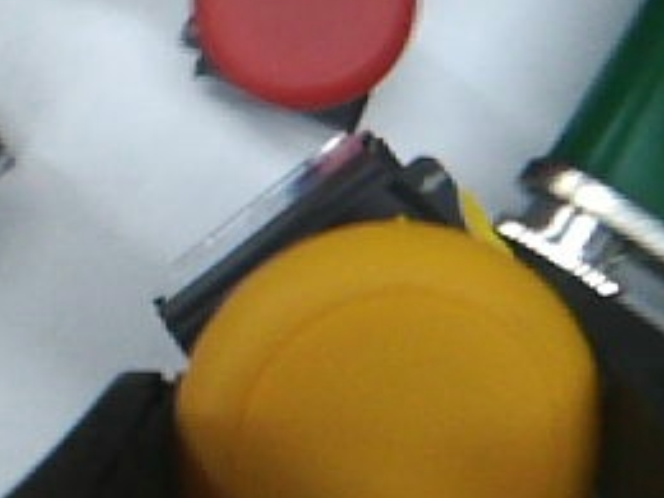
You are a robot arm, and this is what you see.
### Is the surface at (x=249, y=394) more than 0.2 m from where the picture was taken? Return a boolean.
false

### distance from camera to the surface at (x=93, y=266)? Reply in plain English.
About 0.280 m from the camera.

### closer to camera: the surface at (x=256, y=483) or the surface at (x=185, y=1)? Reply in plain English.
The surface at (x=256, y=483) is in front.

### Under 0.6 m from the camera, the surface at (x=60, y=21)? Return a boolean.
true

### Please determine how far apart the surface at (x=256, y=483) and the surface at (x=185, y=1) are. Reply in plain English.
Around 0.186 m, point to point.

### Farther one, the surface at (x=483, y=481) or the surface at (x=381, y=200)? Reply in plain English.
The farther one is the surface at (x=381, y=200).

### In the actual world, the surface at (x=483, y=481) is how far from the surface at (x=249, y=394)? Reply in plain English.
Estimated: 0.022 m.

